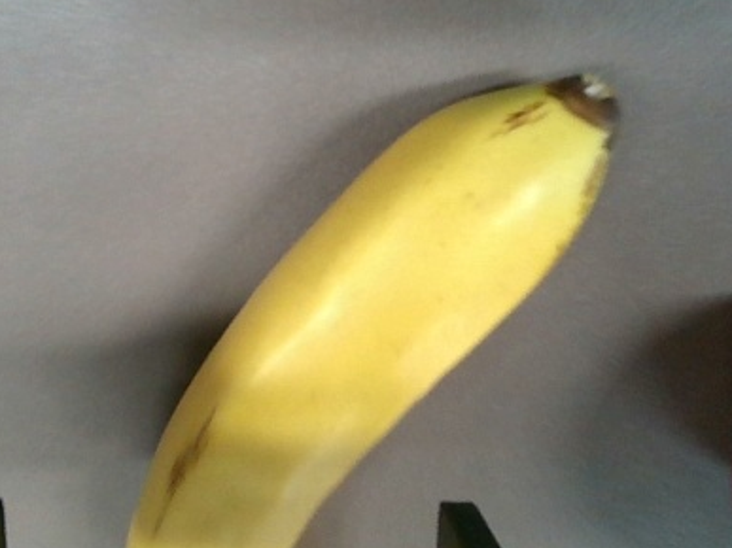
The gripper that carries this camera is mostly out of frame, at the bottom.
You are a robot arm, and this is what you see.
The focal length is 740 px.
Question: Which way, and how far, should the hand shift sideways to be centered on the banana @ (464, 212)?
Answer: 44 millimeters right.

